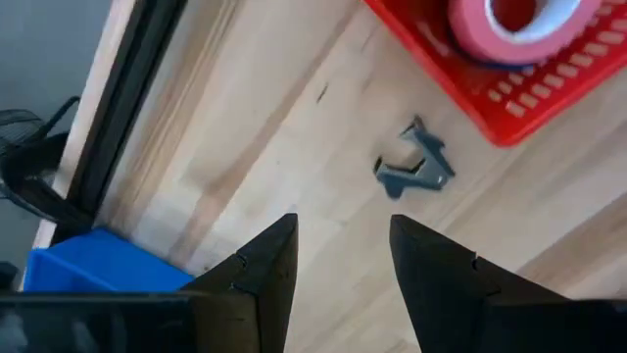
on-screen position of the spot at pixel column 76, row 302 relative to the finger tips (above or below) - Below
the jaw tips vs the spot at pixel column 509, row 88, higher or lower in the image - Lower
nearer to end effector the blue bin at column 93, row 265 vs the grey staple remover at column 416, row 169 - The grey staple remover
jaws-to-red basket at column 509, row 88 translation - Right: 0.089 meters / up: 0.044 meters / forward: 0.071 meters
